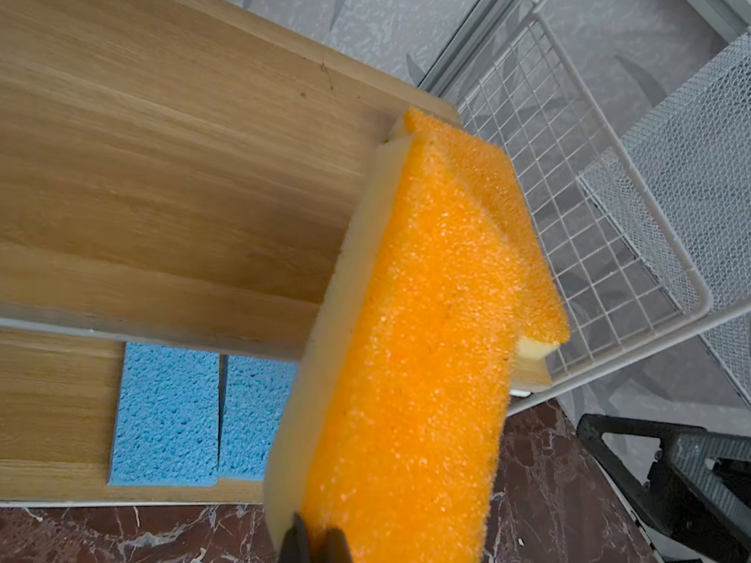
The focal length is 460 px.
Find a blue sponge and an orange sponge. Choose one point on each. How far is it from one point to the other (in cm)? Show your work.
Blue sponge: at (164, 441), depth ≈ 34.1 cm
Orange sponge: at (384, 453), depth ≈ 10.0 cm
Difference in the image plane ≈ 14.7 cm
Depth difference = 34.1 - 10.0 = 24.1 cm
Straight-line distance = √(difference in the image plane² + depth difference²) = √(14.7² + 24.1²) = 28.2 cm
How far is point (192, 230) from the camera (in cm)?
16.2
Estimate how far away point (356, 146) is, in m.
0.236
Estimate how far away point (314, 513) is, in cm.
8.9
